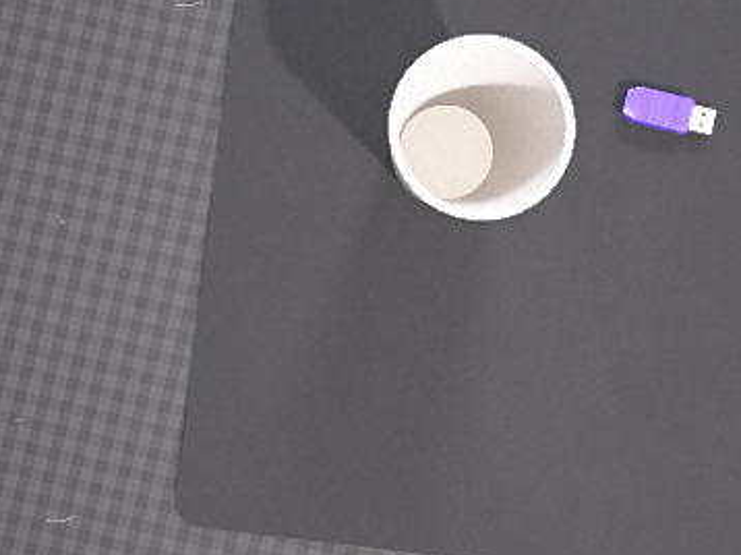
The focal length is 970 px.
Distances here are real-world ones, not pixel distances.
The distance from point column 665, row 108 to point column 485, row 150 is 9 cm.
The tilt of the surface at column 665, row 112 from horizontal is 1°.
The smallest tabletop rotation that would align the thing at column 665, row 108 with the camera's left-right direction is 14°.
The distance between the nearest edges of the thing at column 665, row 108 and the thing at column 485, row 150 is 6 cm.
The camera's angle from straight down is 5°.
